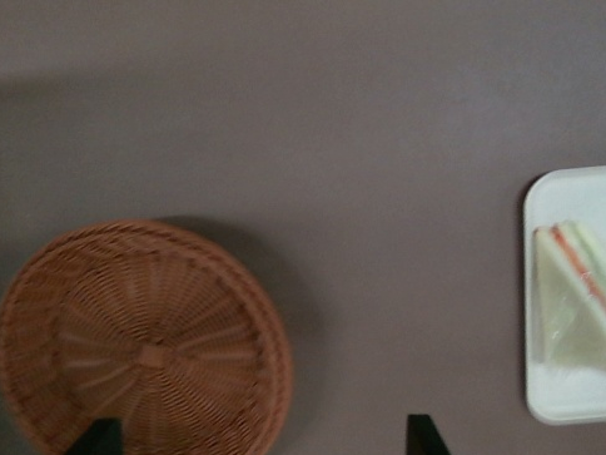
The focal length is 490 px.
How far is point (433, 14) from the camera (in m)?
0.444
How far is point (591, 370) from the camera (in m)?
0.507
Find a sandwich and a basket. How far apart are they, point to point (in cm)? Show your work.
Sandwich: pixel (594, 329), depth: about 49.6 cm
Basket: pixel (134, 322), depth: about 50.4 cm
Offset across the image: about 47.5 cm
Depth offset = 50.4 - 49.6 = 0.8 cm
Distance = sqrt(offset across the image^2 + depth offset^2) = sqrt(47.5^2 + 0.8^2) = 47.5 cm
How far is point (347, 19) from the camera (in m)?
0.448
